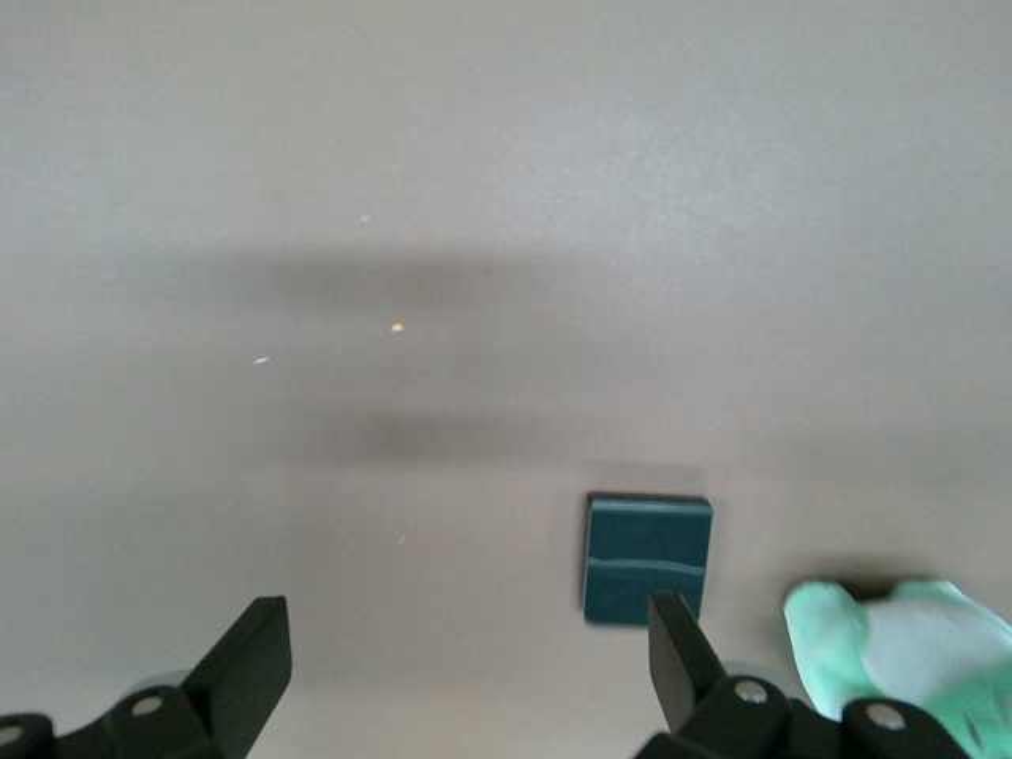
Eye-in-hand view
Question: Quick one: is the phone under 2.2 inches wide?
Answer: No.

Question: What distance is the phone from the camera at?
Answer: ~14.2 inches.

